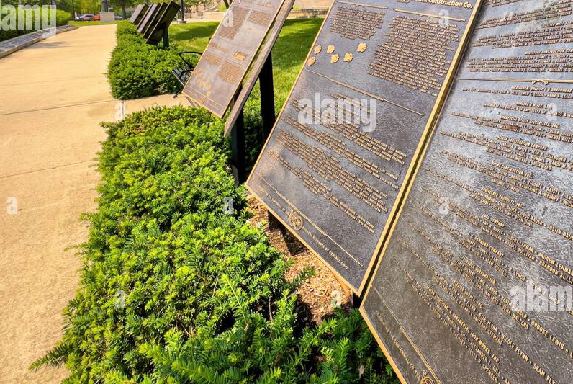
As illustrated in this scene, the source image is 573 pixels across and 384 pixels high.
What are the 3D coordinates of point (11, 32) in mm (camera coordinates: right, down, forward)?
(-14516, -8555, 24723)

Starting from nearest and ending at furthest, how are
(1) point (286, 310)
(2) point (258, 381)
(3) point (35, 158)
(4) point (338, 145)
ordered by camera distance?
(2) point (258, 381) → (1) point (286, 310) → (4) point (338, 145) → (3) point (35, 158)

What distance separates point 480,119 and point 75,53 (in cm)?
2014

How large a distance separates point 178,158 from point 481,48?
10.2ft

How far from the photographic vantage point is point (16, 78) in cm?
1298

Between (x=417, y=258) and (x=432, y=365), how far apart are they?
470 millimetres

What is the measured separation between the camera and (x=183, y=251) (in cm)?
294

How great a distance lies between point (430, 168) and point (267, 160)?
1.64m

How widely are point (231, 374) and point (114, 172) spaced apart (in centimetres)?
307

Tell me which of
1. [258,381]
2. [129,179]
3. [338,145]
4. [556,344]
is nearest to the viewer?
[556,344]

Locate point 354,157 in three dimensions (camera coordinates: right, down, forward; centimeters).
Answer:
(42, -21, 269)

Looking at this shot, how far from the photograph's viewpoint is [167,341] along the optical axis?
7.55ft

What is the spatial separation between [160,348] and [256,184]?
1.63m

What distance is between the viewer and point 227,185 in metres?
3.83

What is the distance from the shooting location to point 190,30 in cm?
2655

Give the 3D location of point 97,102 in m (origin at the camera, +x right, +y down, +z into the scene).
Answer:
(-3.89, -1.89, 9.63)

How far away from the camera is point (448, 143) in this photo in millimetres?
2143

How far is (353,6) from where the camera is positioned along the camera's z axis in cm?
333

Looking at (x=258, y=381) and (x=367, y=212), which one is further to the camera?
(x=367, y=212)

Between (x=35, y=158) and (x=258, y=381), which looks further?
(x=35, y=158)

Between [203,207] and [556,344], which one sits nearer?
[556,344]

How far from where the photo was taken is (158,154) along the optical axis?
15.3 ft

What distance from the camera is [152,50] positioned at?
11552mm
